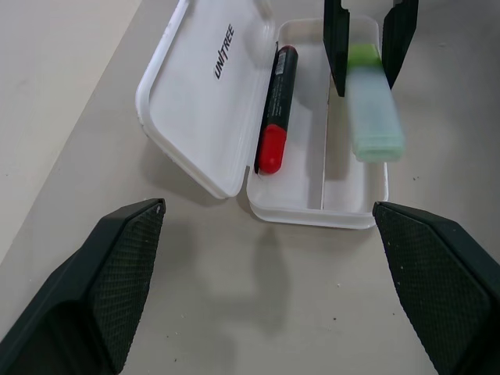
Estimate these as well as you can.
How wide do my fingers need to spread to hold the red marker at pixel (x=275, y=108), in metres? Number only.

0.016

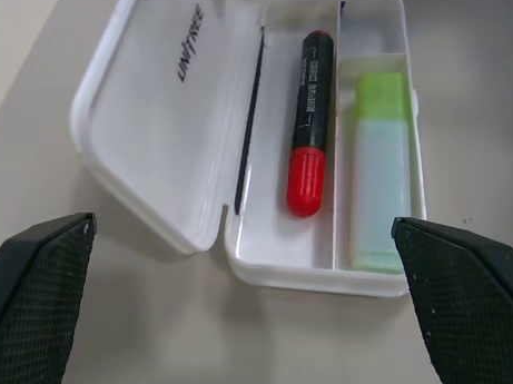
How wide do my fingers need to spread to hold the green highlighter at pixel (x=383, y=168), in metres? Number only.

0.024

